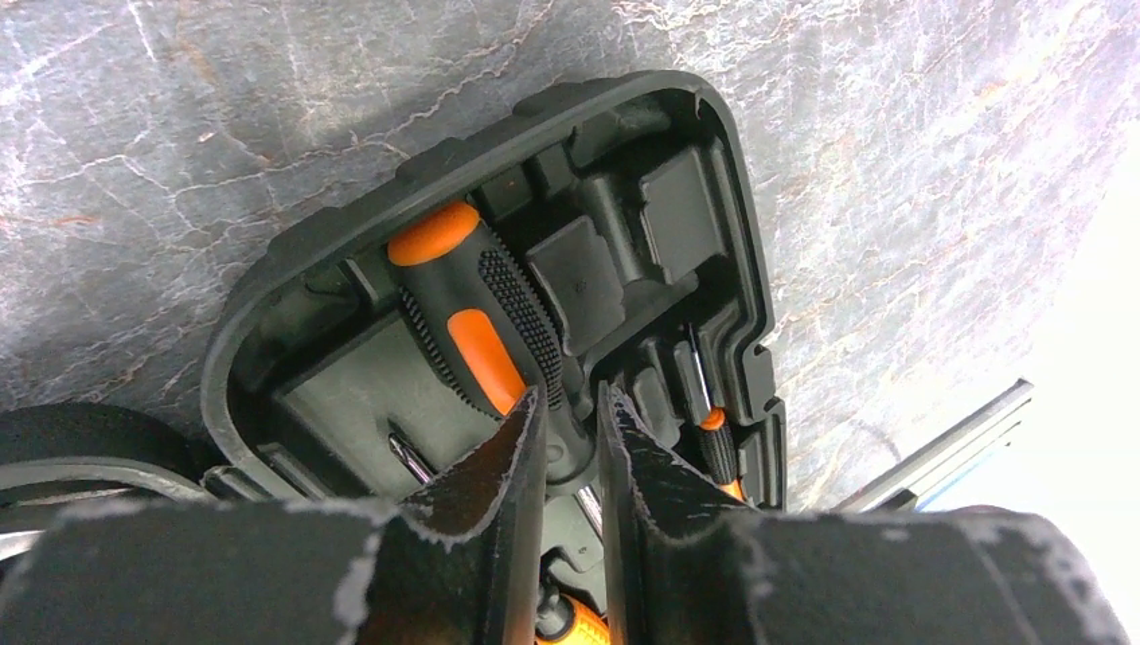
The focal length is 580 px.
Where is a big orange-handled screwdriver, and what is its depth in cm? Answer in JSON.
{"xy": [476, 315], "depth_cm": 13.6}
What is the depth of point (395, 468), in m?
0.163
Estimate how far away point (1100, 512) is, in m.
0.558
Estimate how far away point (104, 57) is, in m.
0.105
